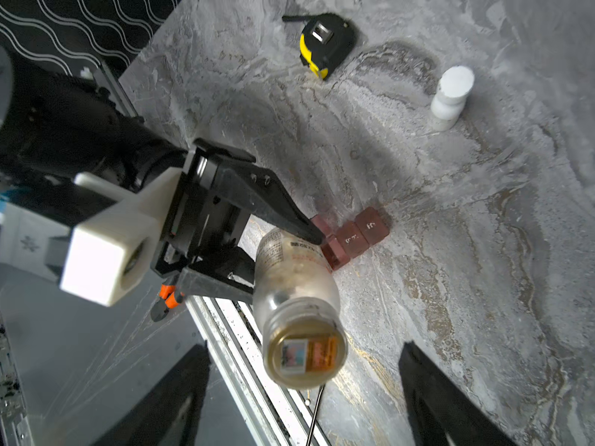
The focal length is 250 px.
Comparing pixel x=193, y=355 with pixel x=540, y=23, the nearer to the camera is pixel x=193, y=355.
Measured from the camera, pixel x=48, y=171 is 16 cm away.
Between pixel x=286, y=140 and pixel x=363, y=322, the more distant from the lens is pixel x=286, y=140.
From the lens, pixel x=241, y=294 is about 18 cm away.
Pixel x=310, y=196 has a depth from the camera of 36 cm.
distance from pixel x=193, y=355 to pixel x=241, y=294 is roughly 9 cm
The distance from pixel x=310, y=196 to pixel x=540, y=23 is 34 cm.
